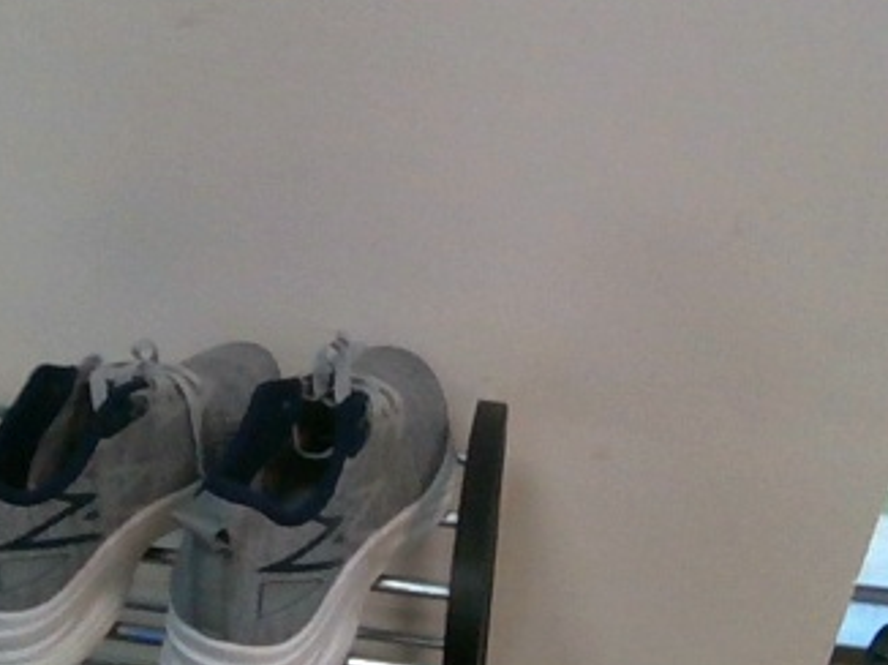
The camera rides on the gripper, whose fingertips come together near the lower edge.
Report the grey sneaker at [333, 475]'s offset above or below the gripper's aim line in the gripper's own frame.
down 19.3 cm
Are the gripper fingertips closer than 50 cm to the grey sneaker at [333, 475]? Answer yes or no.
yes
